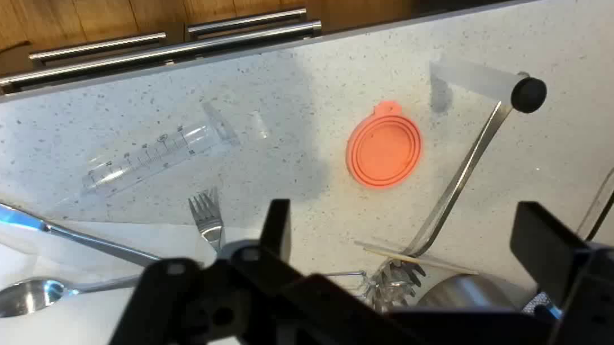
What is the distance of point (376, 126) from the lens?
1.506 ft

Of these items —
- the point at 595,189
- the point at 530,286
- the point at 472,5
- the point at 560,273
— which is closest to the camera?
the point at 560,273

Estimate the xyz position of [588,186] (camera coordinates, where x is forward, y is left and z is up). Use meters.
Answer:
(0.587, -0.412, -0.021)

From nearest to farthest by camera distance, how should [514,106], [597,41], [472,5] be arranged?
[514,106], [472,5], [597,41]

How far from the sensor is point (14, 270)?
16.35 inches

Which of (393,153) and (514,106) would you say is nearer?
(514,106)

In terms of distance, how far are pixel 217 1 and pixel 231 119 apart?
0.882m

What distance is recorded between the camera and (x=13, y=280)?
1.372 ft

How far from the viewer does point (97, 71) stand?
40.8 cm

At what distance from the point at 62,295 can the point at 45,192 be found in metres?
0.116

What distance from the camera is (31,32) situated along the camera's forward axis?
1108 mm

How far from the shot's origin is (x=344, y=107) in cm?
44.1

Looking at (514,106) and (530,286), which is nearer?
(514,106)

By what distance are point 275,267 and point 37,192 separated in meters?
0.375

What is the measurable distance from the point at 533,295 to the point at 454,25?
1.563 feet

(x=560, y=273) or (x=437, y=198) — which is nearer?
(x=560, y=273)

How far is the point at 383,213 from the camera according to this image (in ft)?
1.685

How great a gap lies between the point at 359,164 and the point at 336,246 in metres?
0.113

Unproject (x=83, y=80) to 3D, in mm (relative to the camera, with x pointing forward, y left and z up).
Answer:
(378, 199, 83)

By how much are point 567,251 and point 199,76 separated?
0.342 metres

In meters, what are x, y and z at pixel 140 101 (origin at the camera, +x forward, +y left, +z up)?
(0.387, 0.153, 0.066)

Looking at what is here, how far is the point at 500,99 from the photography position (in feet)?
1.216

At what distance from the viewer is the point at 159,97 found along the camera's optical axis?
0.390 meters
